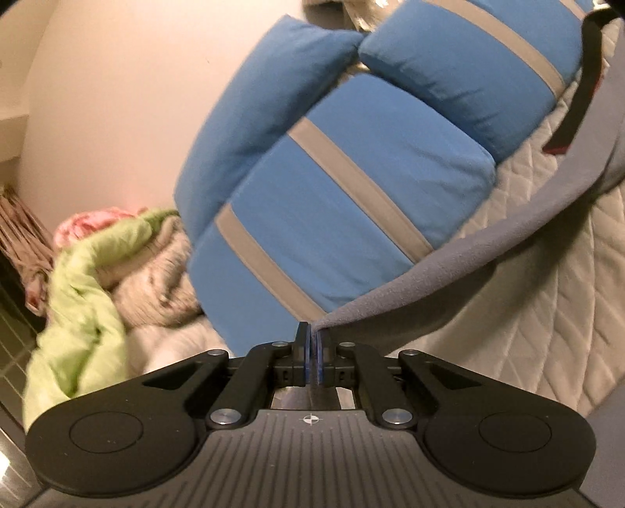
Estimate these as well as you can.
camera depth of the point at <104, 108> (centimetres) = 74.0
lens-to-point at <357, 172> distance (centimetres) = 43.6
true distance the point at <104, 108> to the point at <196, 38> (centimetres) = 41.9
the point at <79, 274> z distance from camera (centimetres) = 43.9
